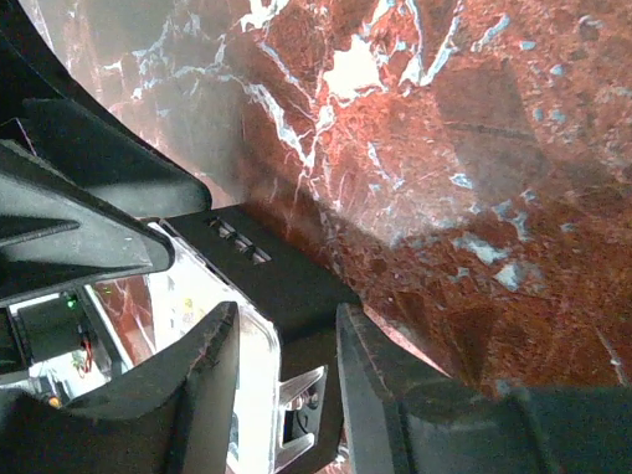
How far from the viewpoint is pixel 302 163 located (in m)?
0.167

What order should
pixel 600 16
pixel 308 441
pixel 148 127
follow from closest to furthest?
pixel 600 16 < pixel 308 441 < pixel 148 127

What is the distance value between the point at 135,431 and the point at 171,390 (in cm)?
1.9

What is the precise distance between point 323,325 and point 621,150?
0.089 meters

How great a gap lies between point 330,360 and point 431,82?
9.0 cm

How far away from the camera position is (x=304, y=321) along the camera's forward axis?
145 mm

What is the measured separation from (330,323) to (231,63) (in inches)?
4.22

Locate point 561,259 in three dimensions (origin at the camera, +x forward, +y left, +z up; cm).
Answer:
(10.5, -5.2, -0.5)

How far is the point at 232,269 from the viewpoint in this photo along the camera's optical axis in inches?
6.38

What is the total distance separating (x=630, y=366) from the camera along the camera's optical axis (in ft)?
0.323

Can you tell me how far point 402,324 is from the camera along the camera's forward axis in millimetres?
146

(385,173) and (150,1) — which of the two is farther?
(150,1)

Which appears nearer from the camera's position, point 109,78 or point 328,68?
point 328,68

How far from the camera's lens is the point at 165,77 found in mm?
237

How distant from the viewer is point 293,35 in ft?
0.511

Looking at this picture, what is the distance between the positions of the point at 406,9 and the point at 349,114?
0.108ft

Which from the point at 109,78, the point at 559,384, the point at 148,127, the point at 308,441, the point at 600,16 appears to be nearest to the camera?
the point at 600,16

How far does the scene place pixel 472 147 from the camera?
0.115 metres

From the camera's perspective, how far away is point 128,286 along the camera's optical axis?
1.244 ft

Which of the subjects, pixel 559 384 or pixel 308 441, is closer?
pixel 559 384

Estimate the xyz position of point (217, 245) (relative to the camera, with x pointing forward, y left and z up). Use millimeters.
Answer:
(174, 35, -3)

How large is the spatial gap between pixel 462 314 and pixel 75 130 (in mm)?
169

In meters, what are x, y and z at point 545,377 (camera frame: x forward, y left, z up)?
(0.113, -0.053, -0.033)
